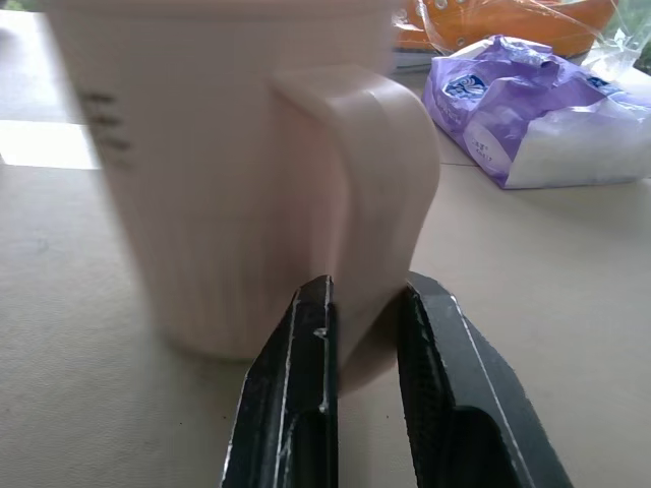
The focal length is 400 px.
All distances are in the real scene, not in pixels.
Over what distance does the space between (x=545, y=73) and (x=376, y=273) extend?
0.203m

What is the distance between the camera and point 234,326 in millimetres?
107

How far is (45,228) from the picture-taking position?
0.162m

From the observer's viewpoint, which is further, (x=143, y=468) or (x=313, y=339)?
(x=143, y=468)

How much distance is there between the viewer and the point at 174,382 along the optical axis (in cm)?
11.3

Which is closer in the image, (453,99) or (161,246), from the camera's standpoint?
(161,246)

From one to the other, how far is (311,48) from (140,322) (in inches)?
4.01

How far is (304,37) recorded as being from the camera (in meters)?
0.067

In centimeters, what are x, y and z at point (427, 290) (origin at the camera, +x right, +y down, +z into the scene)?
(2.1, 0.9, 7.7)

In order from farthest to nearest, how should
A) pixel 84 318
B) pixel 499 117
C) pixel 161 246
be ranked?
1. pixel 499 117
2. pixel 84 318
3. pixel 161 246

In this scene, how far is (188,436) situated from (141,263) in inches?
1.80

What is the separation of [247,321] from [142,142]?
0.173 feet

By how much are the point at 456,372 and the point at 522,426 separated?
0.011 m

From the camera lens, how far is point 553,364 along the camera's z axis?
130mm

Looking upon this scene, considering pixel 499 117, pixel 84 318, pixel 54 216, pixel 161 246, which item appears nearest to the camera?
pixel 161 246

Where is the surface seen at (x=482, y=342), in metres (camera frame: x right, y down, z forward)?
(0.027, 0.016, 0.067)

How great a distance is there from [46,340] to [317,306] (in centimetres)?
9.9

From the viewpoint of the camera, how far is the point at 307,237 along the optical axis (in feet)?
0.289

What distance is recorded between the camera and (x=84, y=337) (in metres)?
0.124

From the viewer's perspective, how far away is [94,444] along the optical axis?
0.099 metres

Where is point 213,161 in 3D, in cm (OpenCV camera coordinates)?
(-2.1, -1.6, 7.8)

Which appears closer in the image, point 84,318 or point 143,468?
point 143,468

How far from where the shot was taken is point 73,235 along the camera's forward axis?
0.523 ft
